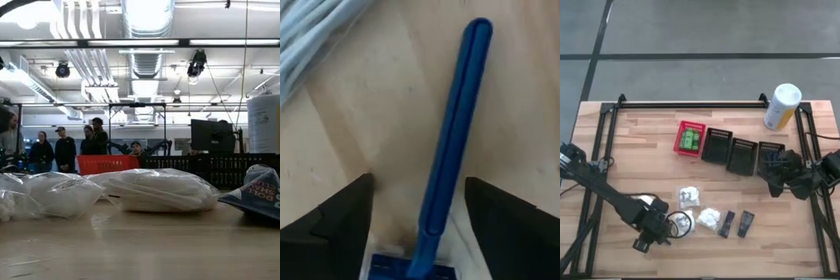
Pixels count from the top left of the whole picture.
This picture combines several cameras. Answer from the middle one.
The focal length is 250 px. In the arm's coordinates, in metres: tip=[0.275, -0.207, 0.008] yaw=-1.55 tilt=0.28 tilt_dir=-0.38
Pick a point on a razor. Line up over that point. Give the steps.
Razor: at (452, 133)
Where the gripper would land: (419, 186)
Error right in the image ~ 0.010 m
Error up in the image ~ 0.023 m
Image right, in the arm's axes = (cos(yaw), sin(yaw)) = (cos(-1.55), sin(-1.55)) = (0.021, -1.000)
Image up, in the arm's axes = (-sin(yaw), cos(yaw)) = (1.000, 0.021)
Move = error right * image right + error up * image up = 0.010 * (0.021, -1.000) + 0.023 * (1.000, 0.021) = (0.023, -0.010) m
New position = tip + move = (0.275, -0.207) + (0.023, -0.010) = (0.298, -0.217) m
Distance to move = sqrt(0.023**2 + (-0.010)**2) = 0.025 m
Lined up to begin with (within 0.02 m)? 0.025 >= 0.02, so no
